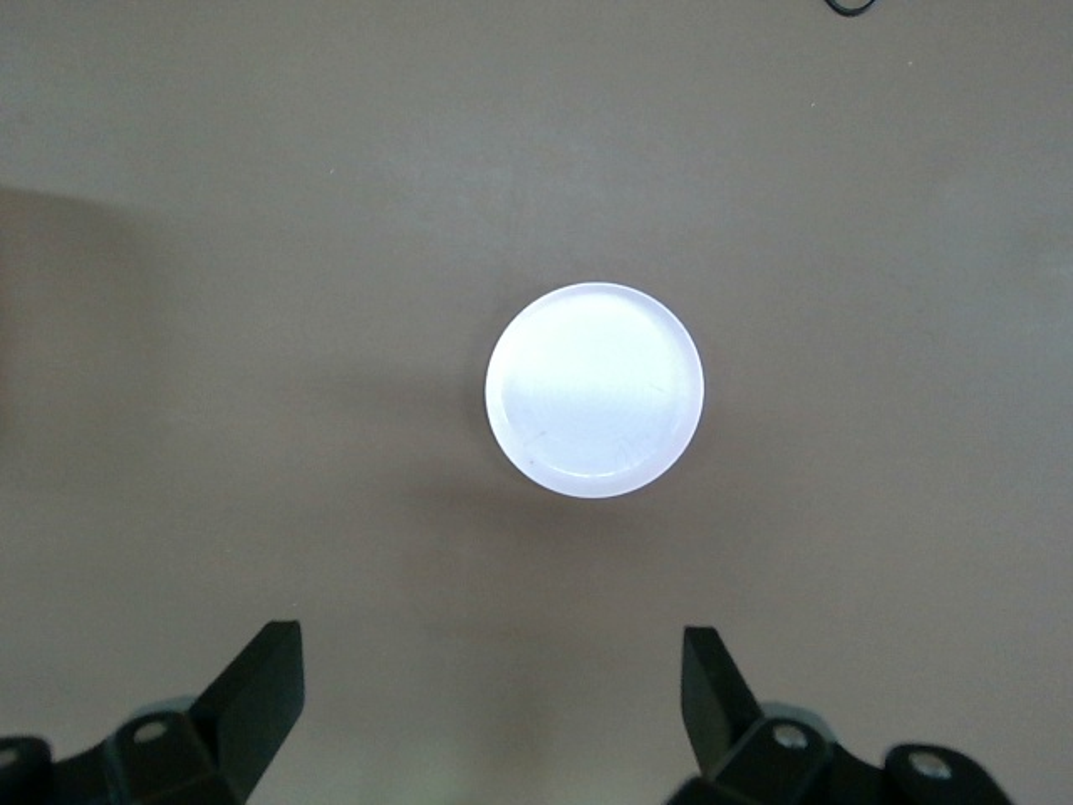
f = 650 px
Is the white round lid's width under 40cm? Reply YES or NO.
YES
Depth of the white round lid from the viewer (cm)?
56.3
